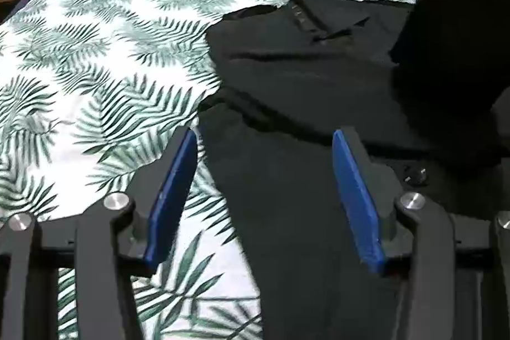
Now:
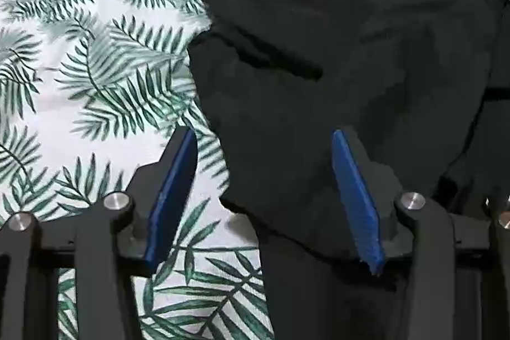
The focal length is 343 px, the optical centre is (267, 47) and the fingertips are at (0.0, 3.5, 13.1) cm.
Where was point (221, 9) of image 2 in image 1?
[227, 72]
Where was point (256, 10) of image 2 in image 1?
[260, 74]
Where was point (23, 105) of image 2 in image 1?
[39, 156]
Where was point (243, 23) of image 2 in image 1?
[248, 88]
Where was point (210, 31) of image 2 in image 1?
[217, 95]
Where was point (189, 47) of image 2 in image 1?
[198, 109]
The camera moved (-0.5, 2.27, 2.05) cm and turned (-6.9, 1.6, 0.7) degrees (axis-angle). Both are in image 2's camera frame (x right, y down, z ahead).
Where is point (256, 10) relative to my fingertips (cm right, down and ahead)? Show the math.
Same point in image 1: (260, 74)
Lens distortion: small
With the camera's turn undone = (260, 74) rotated by (6.9, -1.6, -0.7) degrees = (251, 33)
Disparity in y = 33 - 10 = 23 px
Pixels from centre = 33 - 47 = -14 px
Depth = (focal length · move down - pixels from centre · move ahead) / disparity = (343 · 2.27 - (-14) · 2.05) / 23 = (778.61 - (-28.7)) / 23 = 807.31 / 23 = 35.1 cm
Right of the camera = (x - centre x) · depth / focal length = (256 - 267) · 35.1 / 343 = -1.1 cm
Down from the camera = (y - centre y) · depth / focal length = (10 - 47) · 35.1 / 343 = -3.8 cm
From the fingertips = (right, down, depth) - fingertips = (-1.1, -3.8, 35.1) - (0.0, 3.5, 13.1) = (-1.1, -7.3, 22.0) cm
Would the fingertips close on that exact spot? no
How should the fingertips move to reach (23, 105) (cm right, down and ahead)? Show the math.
Same point in image 1: (39, 156)
Lens distortion: too large to triangulate
Estimated depth ≈ 24.7 cm
Right of the camera ≈ -22.0 cm
Down from the camera ≈ 5.2 cm
From the fingertips = (right, down, depth) - fingertips = (-22.0, 5.2, 24.7) - (0.0, 3.5, 13.1) = (-22.0, 1.7, 11.6) cm
Would the fingertips close on that exact spot? no
